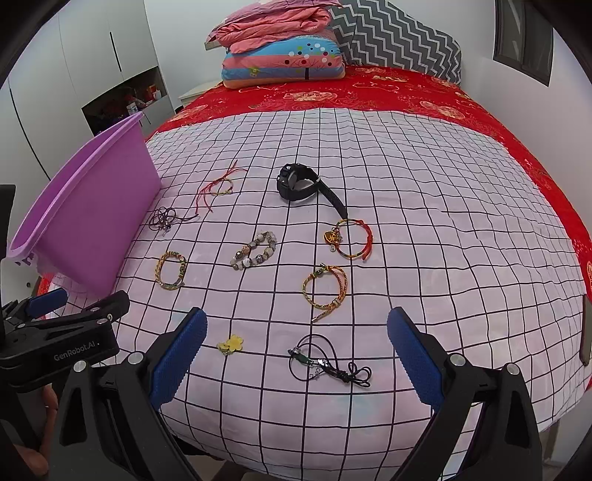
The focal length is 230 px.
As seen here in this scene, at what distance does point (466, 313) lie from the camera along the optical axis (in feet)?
0.75

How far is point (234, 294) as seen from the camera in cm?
28.0

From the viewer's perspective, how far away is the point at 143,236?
353mm

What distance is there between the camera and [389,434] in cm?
16.6

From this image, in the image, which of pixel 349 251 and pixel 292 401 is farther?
pixel 349 251

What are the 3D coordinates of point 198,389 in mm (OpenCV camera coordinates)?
(-116, 161, 213)

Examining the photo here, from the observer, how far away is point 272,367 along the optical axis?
0.732ft

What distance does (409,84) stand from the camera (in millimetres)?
934

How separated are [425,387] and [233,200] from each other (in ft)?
1.27

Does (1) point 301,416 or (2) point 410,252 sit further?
(2) point 410,252

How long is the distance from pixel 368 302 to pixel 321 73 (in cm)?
112.2

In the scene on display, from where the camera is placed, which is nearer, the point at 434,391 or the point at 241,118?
the point at 434,391

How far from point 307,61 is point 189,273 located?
1086 mm

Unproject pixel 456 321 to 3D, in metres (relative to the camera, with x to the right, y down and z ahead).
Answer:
(0.201, 0.087, 0.226)

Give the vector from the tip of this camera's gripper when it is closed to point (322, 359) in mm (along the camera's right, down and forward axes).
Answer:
(25, 78, 95)

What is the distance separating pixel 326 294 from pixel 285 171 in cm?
20.6

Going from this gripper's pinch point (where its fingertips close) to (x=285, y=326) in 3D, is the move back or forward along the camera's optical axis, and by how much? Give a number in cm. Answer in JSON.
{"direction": "forward", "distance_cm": 11.9}

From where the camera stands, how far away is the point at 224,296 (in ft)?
0.92

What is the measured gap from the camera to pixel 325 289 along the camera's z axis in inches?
10.73

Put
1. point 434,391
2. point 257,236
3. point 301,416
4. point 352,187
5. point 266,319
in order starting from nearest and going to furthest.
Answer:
1. point 434,391
2. point 301,416
3. point 266,319
4. point 257,236
5. point 352,187

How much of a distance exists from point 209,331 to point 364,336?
0.601 ft

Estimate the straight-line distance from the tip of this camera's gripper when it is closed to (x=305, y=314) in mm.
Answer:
131

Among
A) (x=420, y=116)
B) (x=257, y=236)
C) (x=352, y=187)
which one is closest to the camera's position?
(x=257, y=236)

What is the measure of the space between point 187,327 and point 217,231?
0.907ft

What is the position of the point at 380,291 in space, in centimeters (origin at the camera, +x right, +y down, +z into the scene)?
(10.2, 4.7, 26.5)

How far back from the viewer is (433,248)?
0.29m

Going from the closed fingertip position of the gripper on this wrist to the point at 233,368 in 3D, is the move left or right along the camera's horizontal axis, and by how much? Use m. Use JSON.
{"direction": "left", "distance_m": 0.073}
